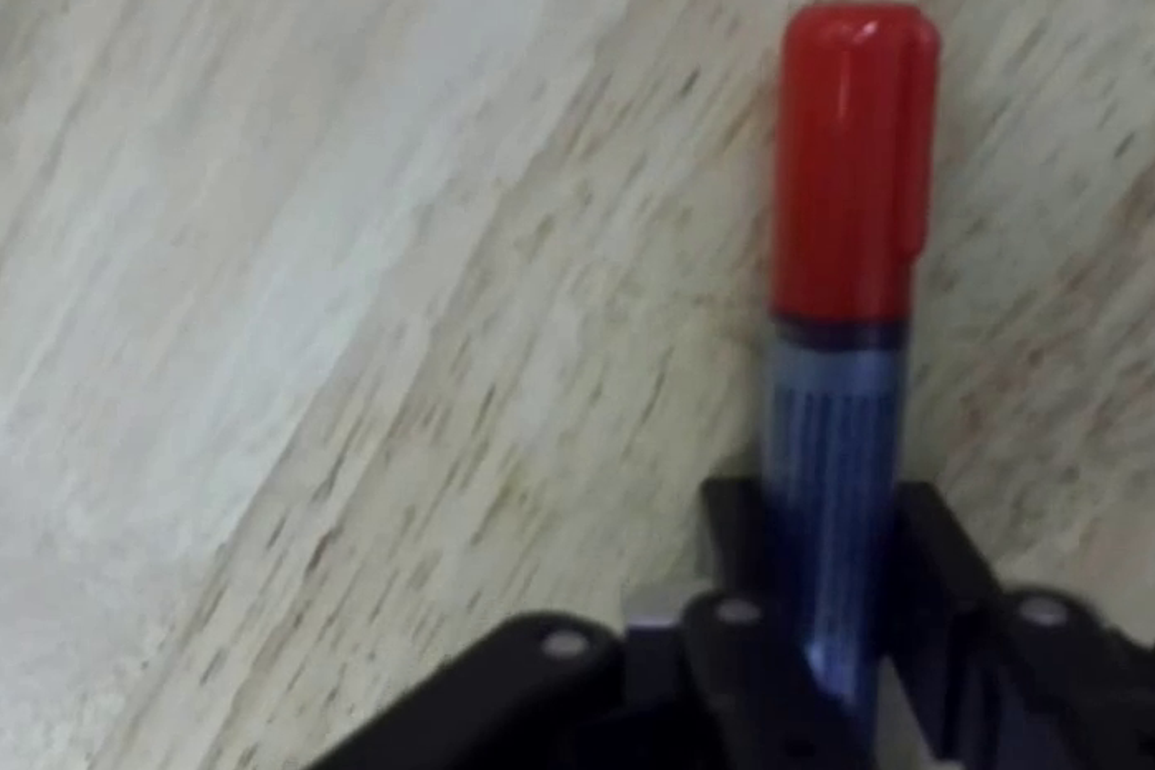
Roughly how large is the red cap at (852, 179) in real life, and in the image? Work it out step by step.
Physical size ~ 3.7 cm
Opposite edges: (845, 320), (863, 3)
Size in the image = sqrt((863 - 845)**2 + (320 - 3)**2) = 318 px
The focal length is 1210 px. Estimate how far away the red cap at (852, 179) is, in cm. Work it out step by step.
Depth = focal length * physical size / size in the image = 1210 * 3.7 / 318 = 14.1 cm
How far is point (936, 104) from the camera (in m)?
0.155
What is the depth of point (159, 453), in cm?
16.9
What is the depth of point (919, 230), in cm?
14.7
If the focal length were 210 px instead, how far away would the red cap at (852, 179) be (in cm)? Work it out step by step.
Depth = focal length * physical size / size in the image = 210 * 3.7 / 318 = 2.4 cm
